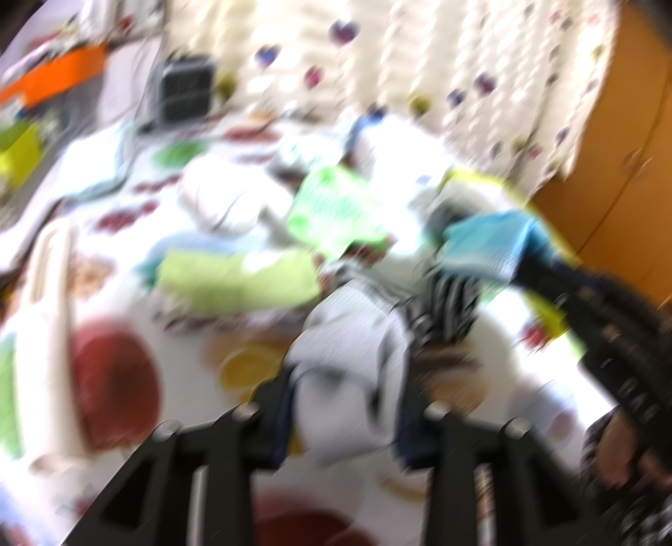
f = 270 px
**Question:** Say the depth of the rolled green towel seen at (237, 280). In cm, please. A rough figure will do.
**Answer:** ~15 centimeters

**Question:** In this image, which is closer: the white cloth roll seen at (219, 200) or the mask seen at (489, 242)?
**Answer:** the mask

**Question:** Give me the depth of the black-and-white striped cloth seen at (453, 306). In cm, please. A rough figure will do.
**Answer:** ~18 centimeters

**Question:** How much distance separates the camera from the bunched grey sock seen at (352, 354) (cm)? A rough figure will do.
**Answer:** ~9 centimeters

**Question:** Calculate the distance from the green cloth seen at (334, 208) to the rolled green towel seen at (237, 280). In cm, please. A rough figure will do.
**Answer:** ~10 centimeters

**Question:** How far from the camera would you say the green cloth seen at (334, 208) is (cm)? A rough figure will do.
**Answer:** ~21 centimeters

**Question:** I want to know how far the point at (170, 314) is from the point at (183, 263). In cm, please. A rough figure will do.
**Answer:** ~3 centimeters

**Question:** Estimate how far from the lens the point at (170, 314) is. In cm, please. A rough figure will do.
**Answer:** ~13 centimeters

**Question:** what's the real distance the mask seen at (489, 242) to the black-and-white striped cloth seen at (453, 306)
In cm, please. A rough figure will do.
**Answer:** ~8 centimeters

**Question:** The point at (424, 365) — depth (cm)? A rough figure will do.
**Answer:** ~18 centimeters

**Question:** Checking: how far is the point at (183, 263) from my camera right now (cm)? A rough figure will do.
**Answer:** ~15 centimeters

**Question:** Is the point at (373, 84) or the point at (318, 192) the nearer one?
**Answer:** the point at (318, 192)

